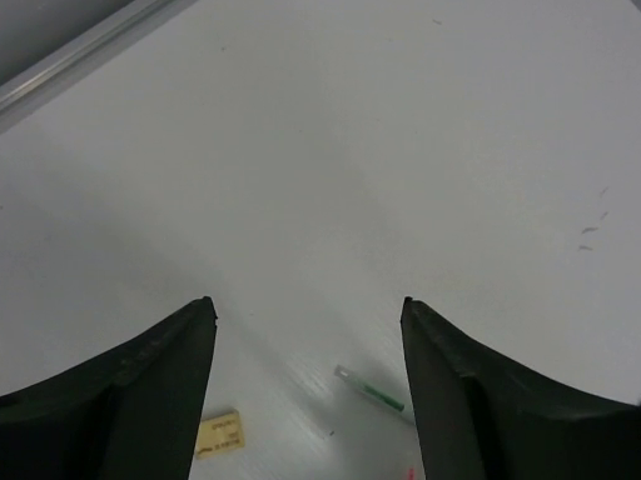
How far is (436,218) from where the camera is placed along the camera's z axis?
38.5 centimetres

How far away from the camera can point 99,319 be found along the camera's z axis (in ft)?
1.050

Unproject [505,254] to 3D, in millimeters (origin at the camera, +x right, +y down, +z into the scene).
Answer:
(148, 12, 391)

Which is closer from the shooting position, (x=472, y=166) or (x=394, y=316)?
(x=394, y=316)

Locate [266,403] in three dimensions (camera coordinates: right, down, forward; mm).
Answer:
(-37, 111, 331)

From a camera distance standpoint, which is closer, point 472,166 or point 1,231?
point 1,231

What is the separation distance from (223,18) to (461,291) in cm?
28.0

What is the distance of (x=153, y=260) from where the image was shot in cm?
33.4

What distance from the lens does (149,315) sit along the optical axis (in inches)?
12.86

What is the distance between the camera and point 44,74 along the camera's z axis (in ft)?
1.175

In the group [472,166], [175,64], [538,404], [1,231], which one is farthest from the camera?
[472,166]

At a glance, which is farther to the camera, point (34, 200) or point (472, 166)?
point (472, 166)

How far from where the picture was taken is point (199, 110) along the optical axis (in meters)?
0.362

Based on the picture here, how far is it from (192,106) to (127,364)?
298mm

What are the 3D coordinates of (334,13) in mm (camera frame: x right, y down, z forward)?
(12, -185, 401)

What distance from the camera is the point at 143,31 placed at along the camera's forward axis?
0.369m

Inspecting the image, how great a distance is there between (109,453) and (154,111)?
0.315 meters

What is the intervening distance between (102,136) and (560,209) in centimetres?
36.4

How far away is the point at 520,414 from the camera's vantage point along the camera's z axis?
0.061 metres

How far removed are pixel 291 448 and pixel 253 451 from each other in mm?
25

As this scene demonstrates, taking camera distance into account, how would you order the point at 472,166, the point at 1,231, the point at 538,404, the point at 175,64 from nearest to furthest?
1. the point at 538,404
2. the point at 1,231
3. the point at 175,64
4. the point at 472,166

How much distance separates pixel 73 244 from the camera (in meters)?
0.326

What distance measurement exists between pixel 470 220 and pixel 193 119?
0.741 ft
